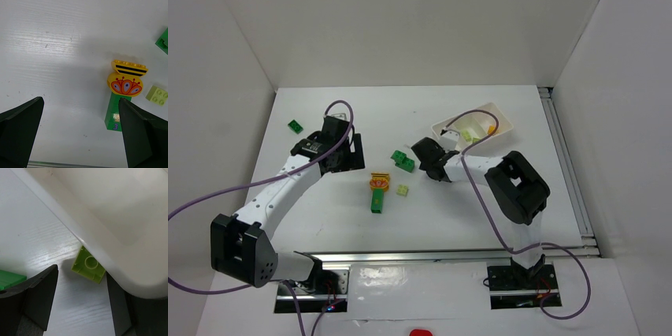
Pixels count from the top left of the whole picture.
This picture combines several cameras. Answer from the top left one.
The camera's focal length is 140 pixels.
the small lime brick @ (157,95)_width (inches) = 1.4
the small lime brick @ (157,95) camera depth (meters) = 0.276
